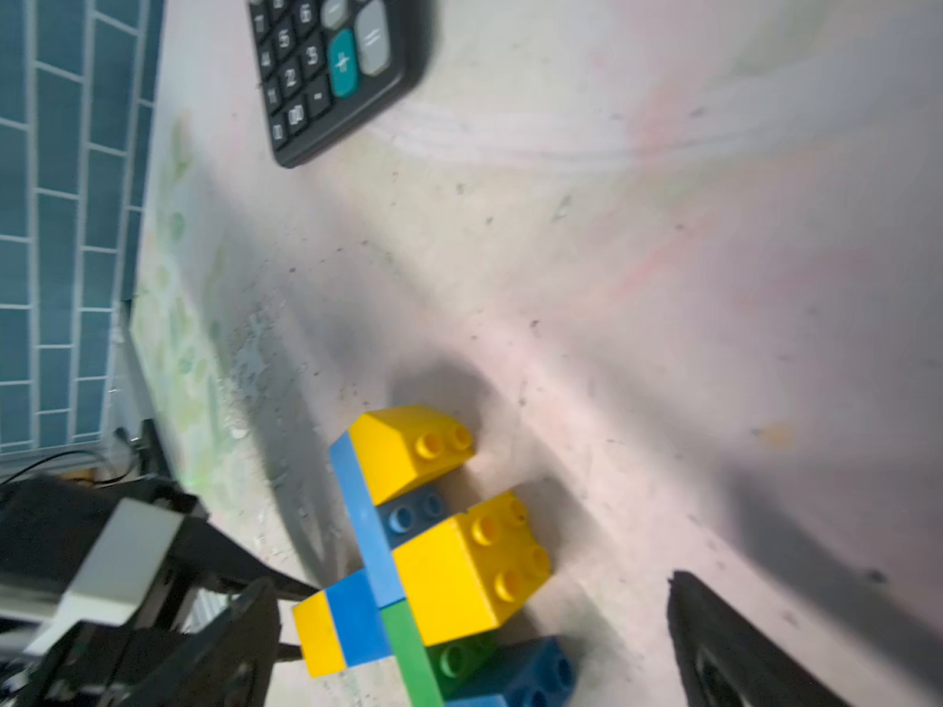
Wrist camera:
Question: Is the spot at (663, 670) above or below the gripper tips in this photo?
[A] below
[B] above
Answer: [A]

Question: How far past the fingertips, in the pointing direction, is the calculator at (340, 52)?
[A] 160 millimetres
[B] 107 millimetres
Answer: [A]

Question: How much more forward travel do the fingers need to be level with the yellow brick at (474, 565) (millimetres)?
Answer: 20 millimetres

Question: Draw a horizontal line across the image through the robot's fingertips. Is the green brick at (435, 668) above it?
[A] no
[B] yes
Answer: [A]

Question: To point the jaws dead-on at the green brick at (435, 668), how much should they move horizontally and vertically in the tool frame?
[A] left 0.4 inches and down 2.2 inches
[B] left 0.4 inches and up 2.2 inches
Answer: [A]

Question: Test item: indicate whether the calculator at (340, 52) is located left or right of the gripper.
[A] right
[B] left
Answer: [B]

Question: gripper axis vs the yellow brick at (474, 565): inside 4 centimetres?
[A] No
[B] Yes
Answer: [B]

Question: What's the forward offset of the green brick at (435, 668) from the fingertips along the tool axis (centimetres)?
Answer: 1.5 centimetres

